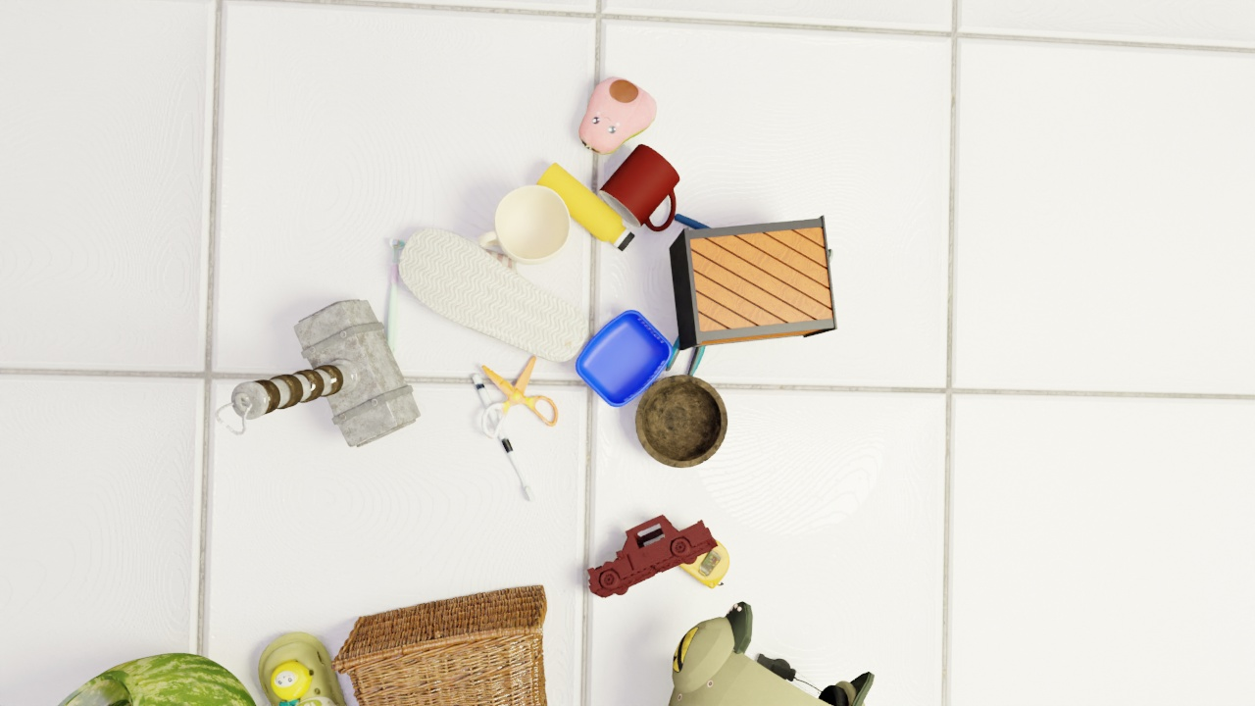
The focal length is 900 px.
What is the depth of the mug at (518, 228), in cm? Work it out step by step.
Opposite edges: (550, 188), (510, 260)
Real size ≈ 10.6 cm
Size in the image = √((550 - 510)² + (260 - 188)²) = 82 px
Depth = focal length × real size / size in the image = 900 × 10.6 / 82 = 116.3 cm
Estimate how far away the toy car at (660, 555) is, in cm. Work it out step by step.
Opposite edges: (588, 585), (710, 530)
Real size ≈ 17.4 cm
Size in the image = √((710 - 588)² + (585 - 530)²) = 134 px
Depth = focal length × real size / size in the image = 900 × 17.4 / 134 = 116.9 cm
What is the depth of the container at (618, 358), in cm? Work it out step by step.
Opposite edges: (592, 390), (655, 327)
Real size ≈ 11.7 cm
Size in the image = √((655 - 592)² + (390 - 327)²) = 89 px
Depth = focal length × real size / size in the image = 900 × 11.7 / 89 = 118.3 cm
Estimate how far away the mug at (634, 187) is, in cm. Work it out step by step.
Opposite edges: (616, 169), (674, 219)
Real size ≈ 10.1 cm
Size in the image = √((674 - 616)² + (219 - 169)²) = 77 px
Depth = focal length × real size / size in the image = 900 × 10.1 / 77 = 118.1 cm
